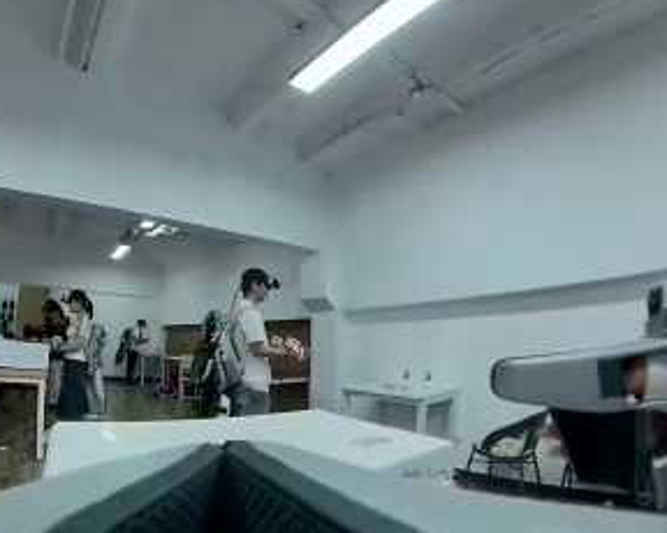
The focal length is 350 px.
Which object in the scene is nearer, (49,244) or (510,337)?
(510,337)

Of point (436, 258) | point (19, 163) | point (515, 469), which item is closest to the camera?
point (19, 163)

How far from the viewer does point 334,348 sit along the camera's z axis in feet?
12.24

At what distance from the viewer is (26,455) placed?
1.92 meters

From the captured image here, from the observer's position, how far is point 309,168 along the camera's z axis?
4.01 meters

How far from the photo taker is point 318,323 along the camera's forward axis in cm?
395.4

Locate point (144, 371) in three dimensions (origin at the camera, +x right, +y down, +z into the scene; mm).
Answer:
(-2856, 1679, 4719)

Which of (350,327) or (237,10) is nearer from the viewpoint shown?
(237,10)

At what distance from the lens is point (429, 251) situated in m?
3.20

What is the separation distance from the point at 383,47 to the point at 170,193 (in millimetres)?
2047

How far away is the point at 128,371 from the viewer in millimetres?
4586

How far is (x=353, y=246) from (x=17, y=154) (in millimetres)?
3237

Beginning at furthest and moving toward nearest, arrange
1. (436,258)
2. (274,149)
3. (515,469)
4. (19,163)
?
(274,149), (436,258), (515,469), (19,163)

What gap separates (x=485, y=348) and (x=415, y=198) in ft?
4.73

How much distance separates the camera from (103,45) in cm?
211.6

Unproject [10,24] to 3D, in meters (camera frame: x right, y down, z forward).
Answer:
(-2.429, -2.077, 1.691)

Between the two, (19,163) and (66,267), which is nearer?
(19,163)

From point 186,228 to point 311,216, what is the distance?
146.0cm

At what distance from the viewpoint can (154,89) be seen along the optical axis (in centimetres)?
274.0

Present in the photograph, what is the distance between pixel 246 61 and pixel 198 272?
10.859 ft

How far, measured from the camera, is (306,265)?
400.4cm

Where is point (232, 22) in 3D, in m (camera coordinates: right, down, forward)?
(-0.653, -1.877, 2.278)

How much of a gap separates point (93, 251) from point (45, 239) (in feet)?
2.36
